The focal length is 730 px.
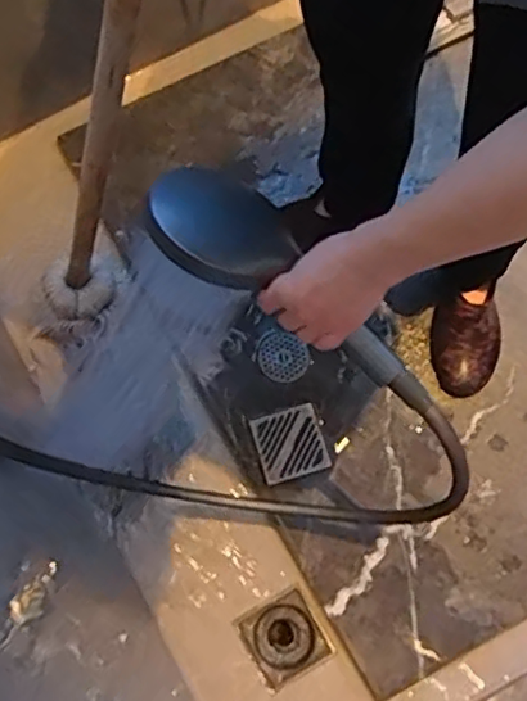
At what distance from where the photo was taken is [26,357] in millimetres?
1015

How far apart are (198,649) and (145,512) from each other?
0.605 ft

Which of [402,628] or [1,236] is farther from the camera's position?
[1,236]

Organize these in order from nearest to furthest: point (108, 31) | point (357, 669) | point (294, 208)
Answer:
point (108, 31)
point (357, 669)
point (294, 208)

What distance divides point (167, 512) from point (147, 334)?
24.3 cm

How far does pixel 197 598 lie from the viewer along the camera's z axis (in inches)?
38.32

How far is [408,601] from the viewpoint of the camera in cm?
95.5

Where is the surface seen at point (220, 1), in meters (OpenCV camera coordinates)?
(-0.065, -0.532, 1.074)

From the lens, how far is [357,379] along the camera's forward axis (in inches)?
39.79

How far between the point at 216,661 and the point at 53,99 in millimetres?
814

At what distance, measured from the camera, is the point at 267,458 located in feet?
3.222

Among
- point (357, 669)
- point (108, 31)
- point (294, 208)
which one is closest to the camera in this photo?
point (108, 31)

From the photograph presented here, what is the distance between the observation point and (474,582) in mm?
955

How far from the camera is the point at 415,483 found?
38.65 inches

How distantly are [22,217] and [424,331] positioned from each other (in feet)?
2.007

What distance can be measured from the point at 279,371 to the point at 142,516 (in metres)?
0.270

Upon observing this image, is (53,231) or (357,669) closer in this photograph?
(357,669)

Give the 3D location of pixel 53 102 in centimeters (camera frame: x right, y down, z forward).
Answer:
(-31.1, -36.8, 104.1)

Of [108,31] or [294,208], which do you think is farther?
[294,208]

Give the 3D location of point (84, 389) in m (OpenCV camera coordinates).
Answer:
(-0.241, 0.052, 0.970)

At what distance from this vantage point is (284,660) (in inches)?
38.17

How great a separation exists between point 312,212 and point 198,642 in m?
0.598

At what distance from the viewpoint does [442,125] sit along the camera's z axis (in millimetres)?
1114
